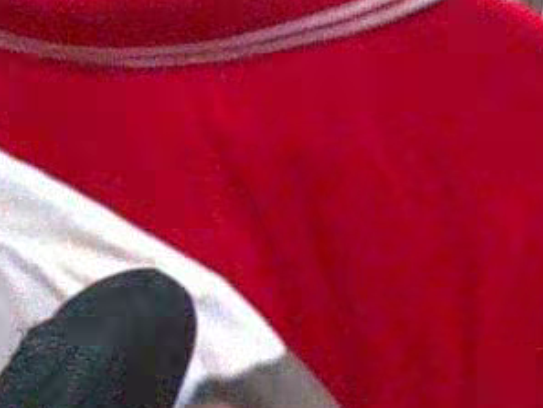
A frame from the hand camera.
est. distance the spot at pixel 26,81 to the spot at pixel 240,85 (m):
0.084
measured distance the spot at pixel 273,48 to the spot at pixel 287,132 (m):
0.027
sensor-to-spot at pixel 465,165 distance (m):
0.228
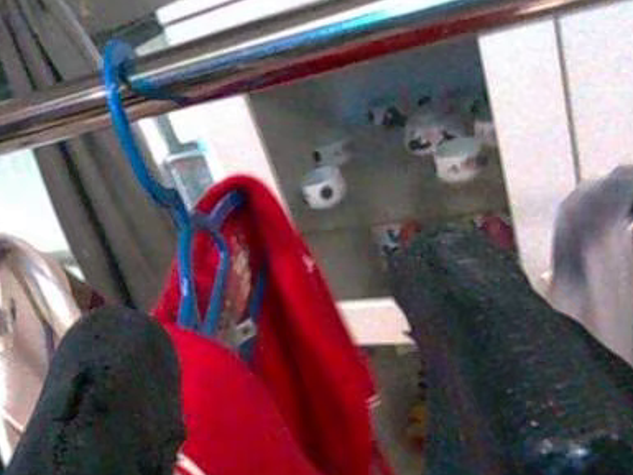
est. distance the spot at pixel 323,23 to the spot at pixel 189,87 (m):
0.060
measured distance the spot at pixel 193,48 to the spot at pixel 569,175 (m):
0.461
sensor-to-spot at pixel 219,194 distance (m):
0.327
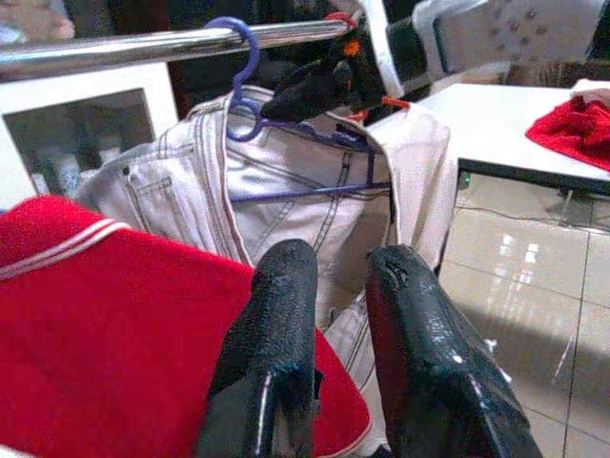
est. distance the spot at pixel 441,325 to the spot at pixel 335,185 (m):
0.278
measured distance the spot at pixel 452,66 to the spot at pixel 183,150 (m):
0.214
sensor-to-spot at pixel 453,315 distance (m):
0.067
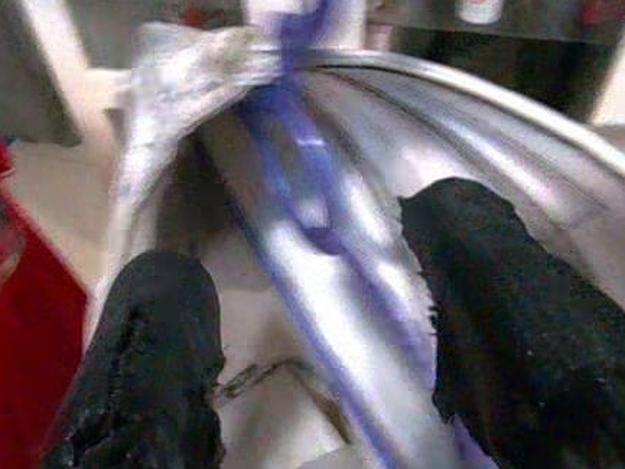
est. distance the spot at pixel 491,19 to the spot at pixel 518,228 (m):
0.749
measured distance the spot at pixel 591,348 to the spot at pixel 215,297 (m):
0.055
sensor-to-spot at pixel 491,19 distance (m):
0.751
